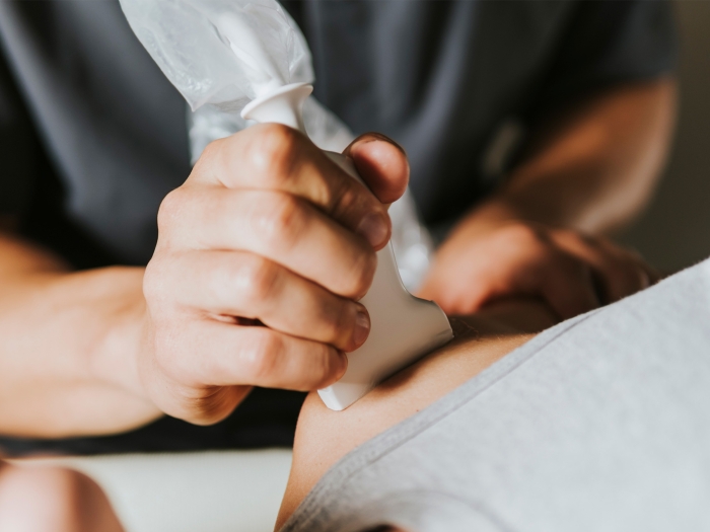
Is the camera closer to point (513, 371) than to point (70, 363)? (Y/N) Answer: Y
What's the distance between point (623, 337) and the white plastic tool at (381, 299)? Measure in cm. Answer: 7.5
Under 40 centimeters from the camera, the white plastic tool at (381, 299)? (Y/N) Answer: Y
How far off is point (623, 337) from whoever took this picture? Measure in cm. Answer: 25.2
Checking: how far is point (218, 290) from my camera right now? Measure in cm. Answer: 24.4
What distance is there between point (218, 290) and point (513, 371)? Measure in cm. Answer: 9.4
